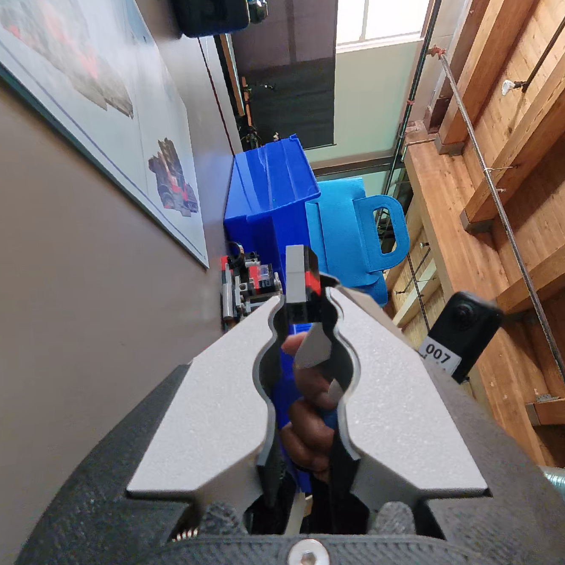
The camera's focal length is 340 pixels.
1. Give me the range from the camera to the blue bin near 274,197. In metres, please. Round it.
0.38 m
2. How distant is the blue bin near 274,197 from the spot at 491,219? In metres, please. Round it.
4.62 m
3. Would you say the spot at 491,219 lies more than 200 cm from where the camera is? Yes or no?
yes
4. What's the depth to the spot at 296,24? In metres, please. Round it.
3.77 m
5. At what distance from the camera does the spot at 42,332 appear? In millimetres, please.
84 mm
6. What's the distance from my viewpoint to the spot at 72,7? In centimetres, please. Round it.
14 cm
